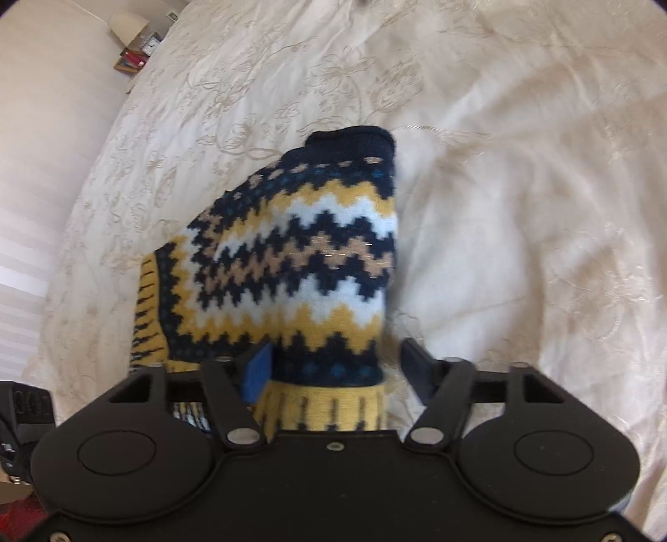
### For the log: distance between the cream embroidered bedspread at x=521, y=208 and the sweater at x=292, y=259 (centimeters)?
about 13.2 centimeters

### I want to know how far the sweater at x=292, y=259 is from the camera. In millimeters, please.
about 161 millimeters

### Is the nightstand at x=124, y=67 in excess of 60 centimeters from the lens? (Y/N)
Y

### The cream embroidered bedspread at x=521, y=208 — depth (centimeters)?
about 15.1 centimeters

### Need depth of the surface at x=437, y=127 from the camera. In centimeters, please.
about 19.2 centimeters

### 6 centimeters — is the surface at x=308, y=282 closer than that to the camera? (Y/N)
N

